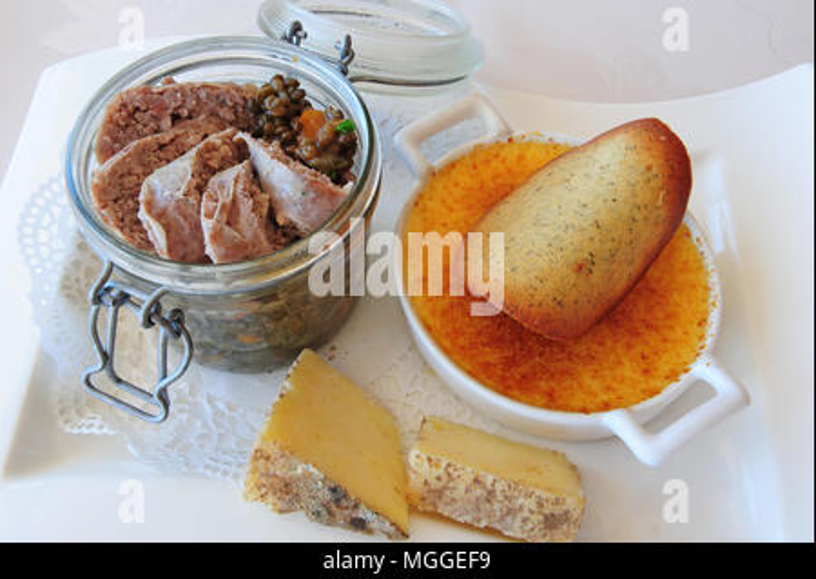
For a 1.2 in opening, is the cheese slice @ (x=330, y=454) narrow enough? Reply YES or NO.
NO.

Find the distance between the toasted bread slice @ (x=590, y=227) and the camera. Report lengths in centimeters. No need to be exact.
Approx. 38 cm.

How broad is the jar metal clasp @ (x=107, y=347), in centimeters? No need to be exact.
Approx. 4 cm.

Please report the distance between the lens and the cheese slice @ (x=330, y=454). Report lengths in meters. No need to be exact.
Approx. 0.37 m.

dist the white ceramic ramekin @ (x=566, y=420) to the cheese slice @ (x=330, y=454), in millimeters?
Approx. 79 mm.

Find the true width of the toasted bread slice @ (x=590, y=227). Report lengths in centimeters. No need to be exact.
Approx. 5 cm.

